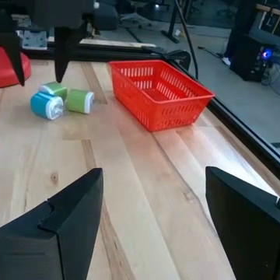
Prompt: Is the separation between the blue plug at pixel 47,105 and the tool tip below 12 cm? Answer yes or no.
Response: no

